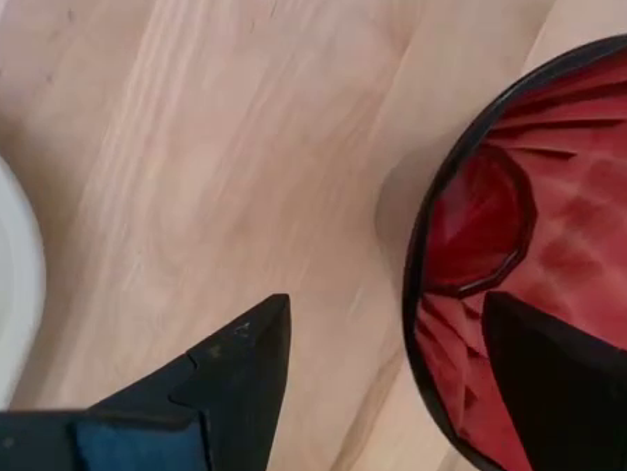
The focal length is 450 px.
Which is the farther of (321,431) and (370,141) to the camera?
(321,431)

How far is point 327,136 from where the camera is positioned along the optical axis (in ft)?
0.605

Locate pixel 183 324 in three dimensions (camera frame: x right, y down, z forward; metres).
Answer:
(-0.055, 0.038, 0.198)

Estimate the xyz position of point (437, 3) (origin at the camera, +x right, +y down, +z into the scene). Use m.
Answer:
(0.050, -0.092, 0.175)

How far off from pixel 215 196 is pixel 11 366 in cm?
9.7

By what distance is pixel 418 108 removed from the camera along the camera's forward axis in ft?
0.599

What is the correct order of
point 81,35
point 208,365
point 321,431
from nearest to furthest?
point 208,365 → point 81,35 → point 321,431

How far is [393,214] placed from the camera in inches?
7.51

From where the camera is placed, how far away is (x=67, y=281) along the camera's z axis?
194mm

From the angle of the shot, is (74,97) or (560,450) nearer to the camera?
(560,450)

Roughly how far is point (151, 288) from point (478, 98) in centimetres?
15.8

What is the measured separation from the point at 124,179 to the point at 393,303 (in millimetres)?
123

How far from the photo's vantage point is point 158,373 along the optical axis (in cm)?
6.9

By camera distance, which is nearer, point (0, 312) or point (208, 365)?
point (208, 365)

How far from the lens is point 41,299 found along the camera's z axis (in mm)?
174

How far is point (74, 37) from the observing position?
6.95 inches

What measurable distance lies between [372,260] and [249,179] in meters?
0.062

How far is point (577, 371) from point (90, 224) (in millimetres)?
182

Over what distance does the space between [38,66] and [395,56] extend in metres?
0.137

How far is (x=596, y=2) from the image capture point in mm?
175

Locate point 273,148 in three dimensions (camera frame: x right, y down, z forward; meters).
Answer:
(-0.016, -0.035, 0.185)

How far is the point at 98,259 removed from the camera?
0.193 m

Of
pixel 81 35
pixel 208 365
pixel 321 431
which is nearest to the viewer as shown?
pixel 208 365
